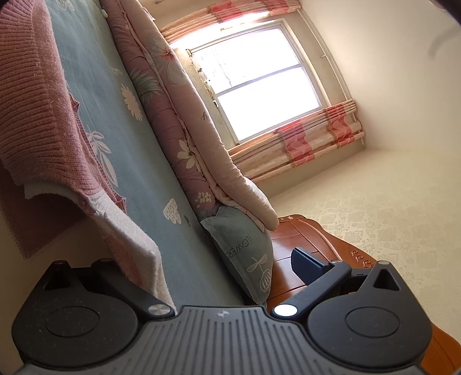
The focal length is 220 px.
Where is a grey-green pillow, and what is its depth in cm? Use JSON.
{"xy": [245, 259], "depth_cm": 76.2}
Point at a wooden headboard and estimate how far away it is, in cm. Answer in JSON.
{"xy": [305, 239], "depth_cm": 125.5}
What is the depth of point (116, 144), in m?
0.403
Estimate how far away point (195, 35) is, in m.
1.954
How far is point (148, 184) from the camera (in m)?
0.489
